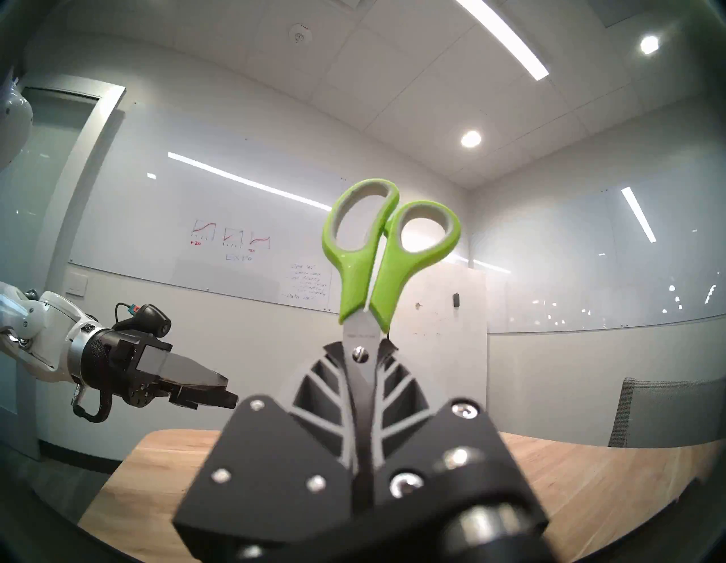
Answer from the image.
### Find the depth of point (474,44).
1672 millimeters

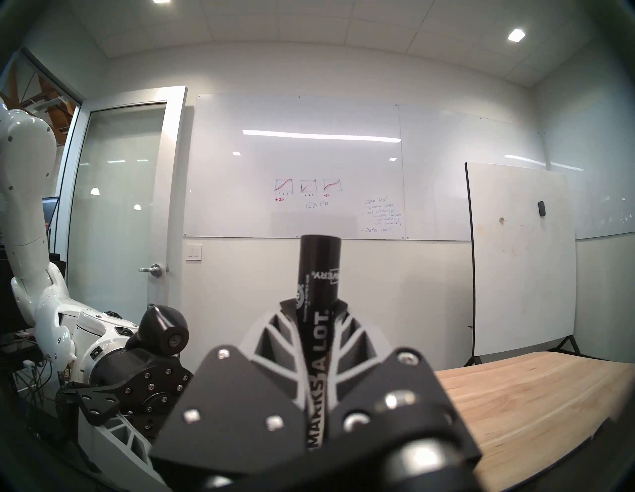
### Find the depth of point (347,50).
2071 millimeters

